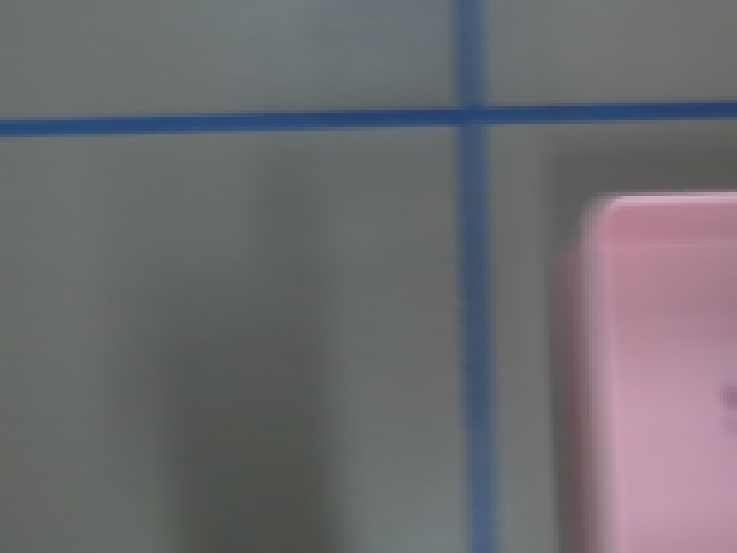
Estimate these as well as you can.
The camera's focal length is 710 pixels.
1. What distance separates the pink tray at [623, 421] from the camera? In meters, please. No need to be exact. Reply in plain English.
It's about 0.40 m away.
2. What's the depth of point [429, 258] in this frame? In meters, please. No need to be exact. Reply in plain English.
0.41 m from the camera.
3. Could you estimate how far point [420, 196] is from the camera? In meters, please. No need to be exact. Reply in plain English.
Around 0.42 m.
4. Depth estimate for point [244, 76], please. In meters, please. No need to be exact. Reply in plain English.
0.43 m.
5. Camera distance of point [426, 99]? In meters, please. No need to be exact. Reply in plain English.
0.42 m or so.
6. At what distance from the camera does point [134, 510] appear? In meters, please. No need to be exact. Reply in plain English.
Roughly 0.41 m.
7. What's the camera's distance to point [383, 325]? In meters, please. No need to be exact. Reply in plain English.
The camera is 0.41 m from point [383, 325].
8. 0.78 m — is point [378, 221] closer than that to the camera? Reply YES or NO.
YES
